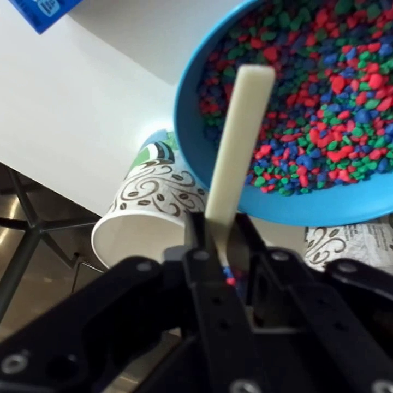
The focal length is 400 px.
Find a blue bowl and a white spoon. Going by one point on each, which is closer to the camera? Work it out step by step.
Blue bowl: pixel (314, 210), depth ~ 29.7 cm
White spoon: pixel (240, 147), depth ~ 13.8 cm
Comparison: 13.8 < 29.7
Answer: white spoon
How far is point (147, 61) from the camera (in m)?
0.300
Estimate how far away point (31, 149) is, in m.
0.395
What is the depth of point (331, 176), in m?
0.287
